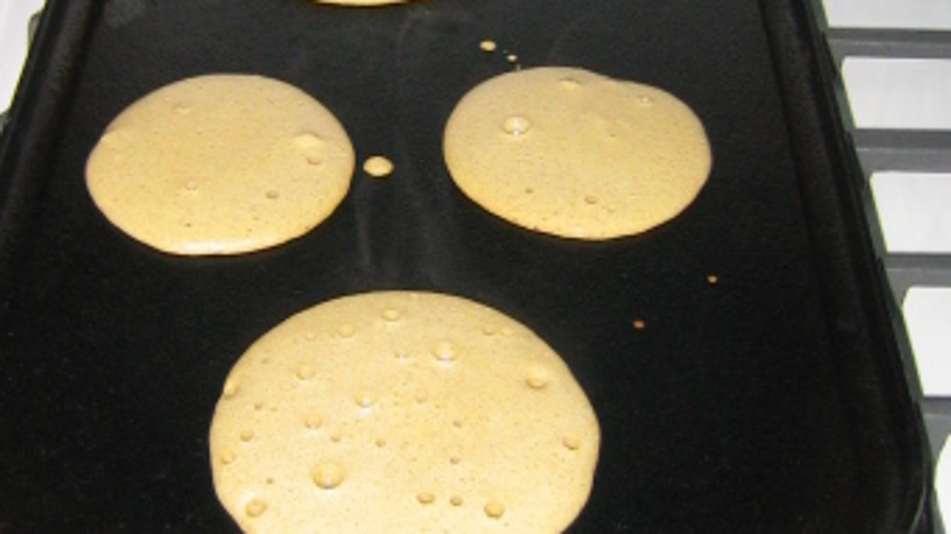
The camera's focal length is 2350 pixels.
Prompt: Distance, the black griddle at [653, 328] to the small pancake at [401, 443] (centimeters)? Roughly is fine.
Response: approximately 9 centimeters

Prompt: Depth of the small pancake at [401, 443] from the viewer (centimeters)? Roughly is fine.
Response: approximately 67 centimeters

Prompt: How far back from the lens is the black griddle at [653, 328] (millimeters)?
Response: approximately 708 millimeters

